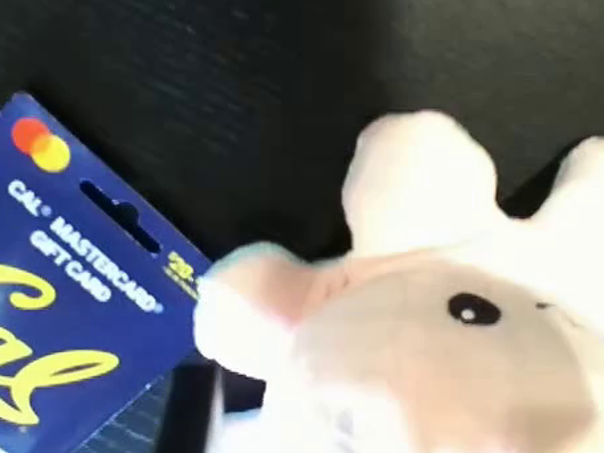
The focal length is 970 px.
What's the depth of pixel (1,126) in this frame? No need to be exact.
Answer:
11 inches
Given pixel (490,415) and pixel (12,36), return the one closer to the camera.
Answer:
pixel (490,415)
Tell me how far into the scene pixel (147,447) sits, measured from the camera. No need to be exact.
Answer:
13 inches
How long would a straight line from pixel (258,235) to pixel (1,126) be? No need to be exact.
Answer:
3 inches
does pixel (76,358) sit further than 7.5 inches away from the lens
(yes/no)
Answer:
yes
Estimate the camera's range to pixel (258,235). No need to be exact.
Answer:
12 inches
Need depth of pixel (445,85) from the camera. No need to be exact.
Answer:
12 inches
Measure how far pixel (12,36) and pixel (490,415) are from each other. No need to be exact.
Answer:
7 inches
